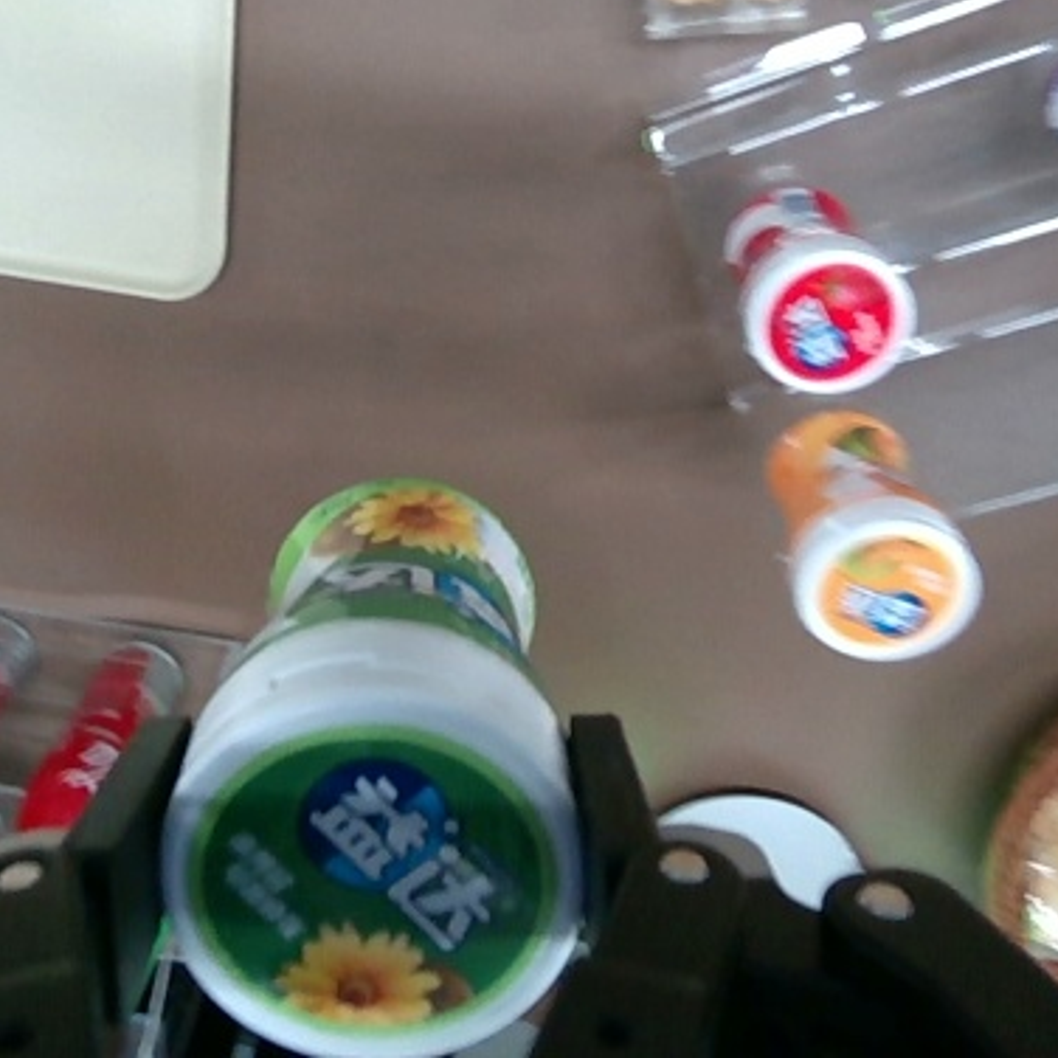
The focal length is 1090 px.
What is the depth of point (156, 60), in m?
0.528
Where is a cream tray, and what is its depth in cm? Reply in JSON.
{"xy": [23, 46], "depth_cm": 53.1}
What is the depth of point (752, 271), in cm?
39.5
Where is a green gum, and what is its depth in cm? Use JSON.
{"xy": [378, 806], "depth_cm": 12.9}
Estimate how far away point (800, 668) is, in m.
0.644
